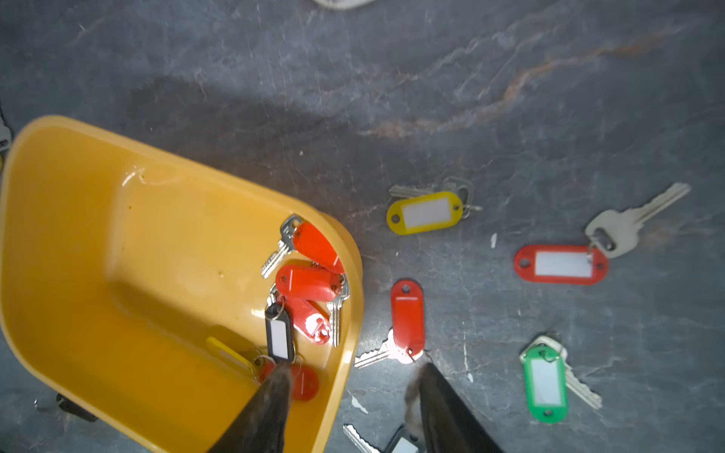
Query: From the camera's view, a person staring at the red-tagged key at pixel (575, 265) hears 'look at the black-tagged key at pixel (280, 348)'. Which way do they turn, right or left?
Result: left
Query: If the robot finishes with the red-tagged key at pixel (575, 265) and moves on to the yellow-tagged key at pixel (434, 211), is its sideways motion in the image to the left or right?
Result: left
Query: Starting at the black-tagged key at pixel (280, 348) in the picture, which direction, left or right, leads horizontally to the yellow-tagged key at pixel (434, 211)?
Result: right
Query: If you slide a sheet of paper up over the printed photo from its bottom edge, which of the black-tagged key at pixel (280, 348) or the red-tagged key at pixel (575, 265) gets hidden first?
Result: the black-tagged key
